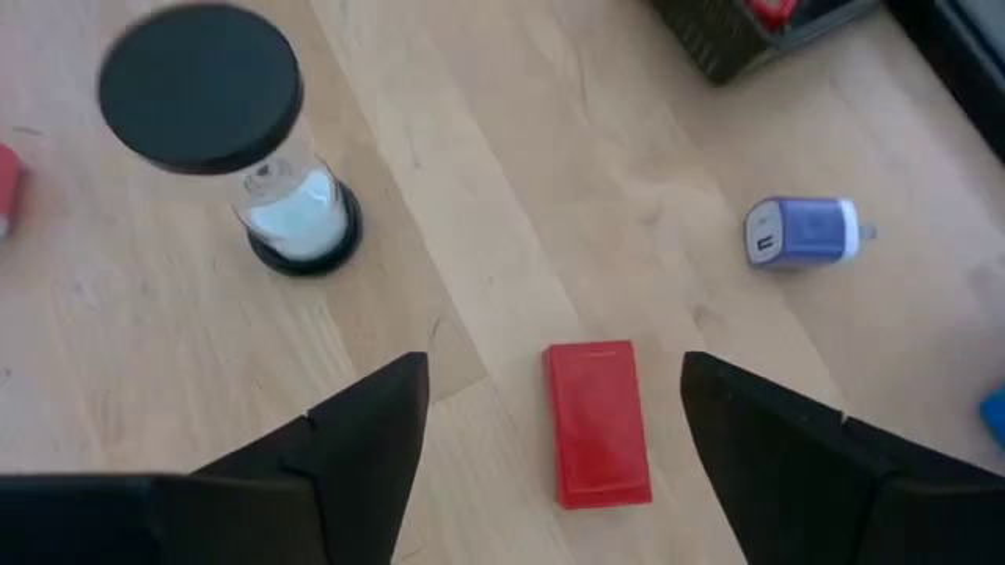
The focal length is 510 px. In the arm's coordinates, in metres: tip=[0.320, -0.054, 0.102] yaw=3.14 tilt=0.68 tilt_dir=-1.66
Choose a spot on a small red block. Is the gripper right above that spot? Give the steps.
Small red block: pixel (602, 473)
Spot straight below the gripper: (512, 410)
Offset right in the image ≈ 0.032 m
Offset up in the image ≈ -0.023 m
Image right, in the arm's axes = (cos(yaw), sin(yaw)) = (cos(3.14), sin(3.14)) = (-1.000, 0.002)
Image up, in the arm's axes = (-sin(yaw), cos(yaw)) = (-0.002, -1.000)
Move = offset right × image right + offset up × image up = 0.032 × (-1.000, 0.002) + (-0.023) × (-0.002, -1.000) = (-0.032, 0.023) m
Target = tip + move = (0.320, -0.054) + (-0.032, 0.023) = (0.288, -0.031) m
Length of the move = √((-0.032)² + 0.023²) = 0.039 m
Lined up (within 0.02 m)? 0.039 ≥ 0.02, so no
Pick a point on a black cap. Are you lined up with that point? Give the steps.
Black cap: pixel (200, 91)
Spot straight below the gripper: (512, 410)
Offset right in the image ≈ -0.083 m
Offset up in the image ≈ 0.065 m
Image right, in the arm's axes = (cos(yaw), sin(yaw)) = (cos(3.14), sin(3.14)) = (-1.000, 0.002)
Image up, in the arm's axes = (-sin(yaw), cos(yaw)) = (-0.002, -1.000)
Move = offset right × image right + offset up × image up = -0.083 × (-1.000, 0.002) + 0.065 × (-0.002, -1.000) = (0.083, -0.065) m
Target = tip + move = (0.320, -0.054) + (0.083, -0.065) = (0.403, -0.119) m
Length of the move = √(0.083² + (-0.065)²) = 0.105 m
Lined up (within 0.02 m)? 0.105 ≥ 0.02, so no
